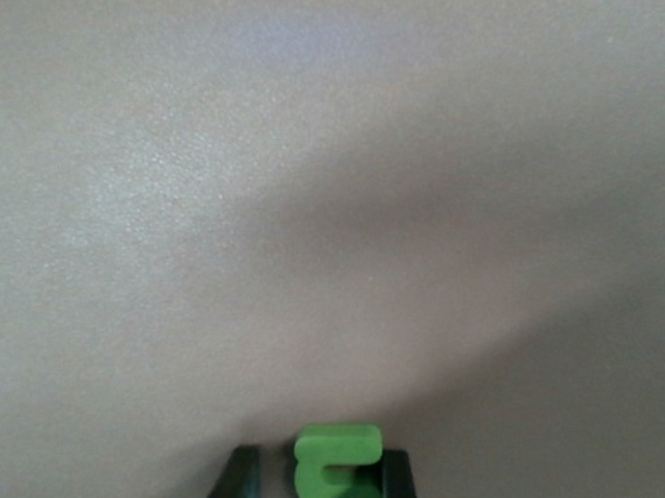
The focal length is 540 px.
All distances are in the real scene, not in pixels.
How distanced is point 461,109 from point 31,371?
5.48 inches

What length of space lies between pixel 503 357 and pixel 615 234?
4.5 centimetres

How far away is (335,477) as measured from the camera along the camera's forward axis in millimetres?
147

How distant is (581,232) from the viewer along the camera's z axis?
142 millimetres

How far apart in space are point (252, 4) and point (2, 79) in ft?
0.225

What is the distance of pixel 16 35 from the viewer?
0.481ft

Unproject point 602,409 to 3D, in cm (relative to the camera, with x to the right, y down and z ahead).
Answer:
(7.7, 4.5, 14.7)

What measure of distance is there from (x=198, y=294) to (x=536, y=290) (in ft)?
0.304

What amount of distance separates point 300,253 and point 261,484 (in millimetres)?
69

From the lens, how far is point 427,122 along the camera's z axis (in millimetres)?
142

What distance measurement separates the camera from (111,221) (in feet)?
0.492

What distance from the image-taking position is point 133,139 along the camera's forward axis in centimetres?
14.7

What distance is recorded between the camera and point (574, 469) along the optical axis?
149mm

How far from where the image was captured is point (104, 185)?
149 mm

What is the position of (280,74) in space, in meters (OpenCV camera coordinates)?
(-0.013, -0.045, 0.143)

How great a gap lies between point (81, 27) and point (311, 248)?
82 millimetres

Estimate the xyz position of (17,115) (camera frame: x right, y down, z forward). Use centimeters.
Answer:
(-8.3, -3.5, 14.9)

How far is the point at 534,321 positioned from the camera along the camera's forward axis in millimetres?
145
